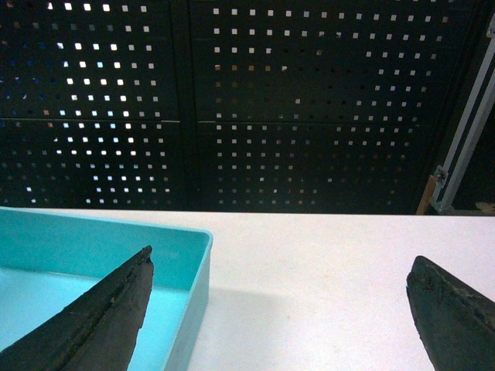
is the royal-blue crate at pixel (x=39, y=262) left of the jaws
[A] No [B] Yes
[B]
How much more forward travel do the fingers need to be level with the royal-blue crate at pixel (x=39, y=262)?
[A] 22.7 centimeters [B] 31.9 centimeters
[A]
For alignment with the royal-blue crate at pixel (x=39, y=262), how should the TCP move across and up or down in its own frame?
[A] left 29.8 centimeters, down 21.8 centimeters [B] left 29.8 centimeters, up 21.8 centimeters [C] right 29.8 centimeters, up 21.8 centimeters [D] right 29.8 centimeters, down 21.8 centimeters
[A]
